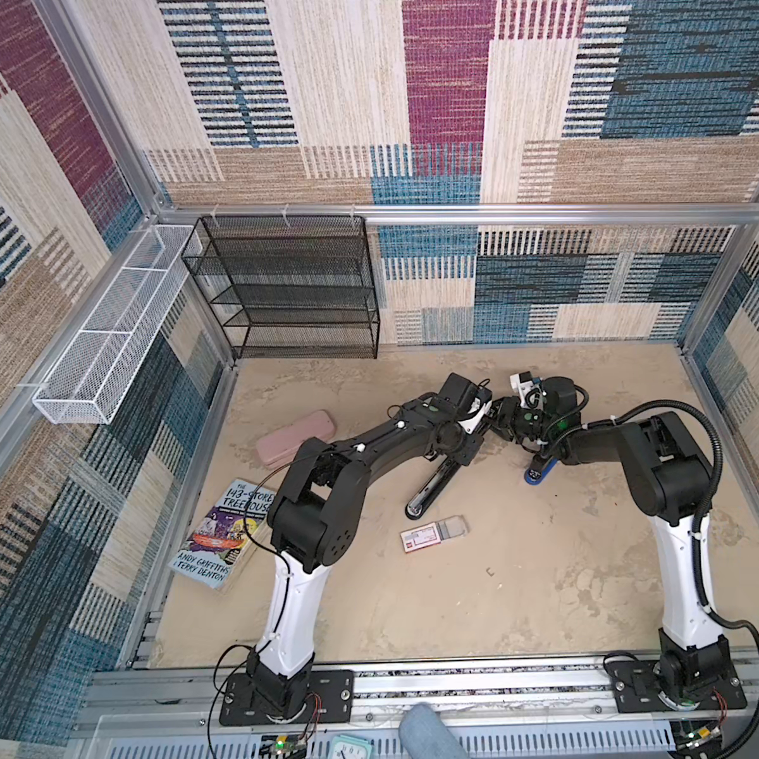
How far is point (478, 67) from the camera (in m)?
0.783
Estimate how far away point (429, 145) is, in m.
0.883
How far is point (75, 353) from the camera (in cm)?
70.9
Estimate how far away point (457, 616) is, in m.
0.828
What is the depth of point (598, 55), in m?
0.777
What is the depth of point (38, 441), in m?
0.680
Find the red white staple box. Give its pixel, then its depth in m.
(424, 536), 0.905 m
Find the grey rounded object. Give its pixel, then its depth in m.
(424, 734), 0.688 m
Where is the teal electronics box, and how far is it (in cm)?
(348, 746), 68.6 cm
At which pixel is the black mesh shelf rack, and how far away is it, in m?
(280, 286), 1.125 m
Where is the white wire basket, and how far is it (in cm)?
(92, 379), 71.8 cm
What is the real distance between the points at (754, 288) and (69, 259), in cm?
128.1
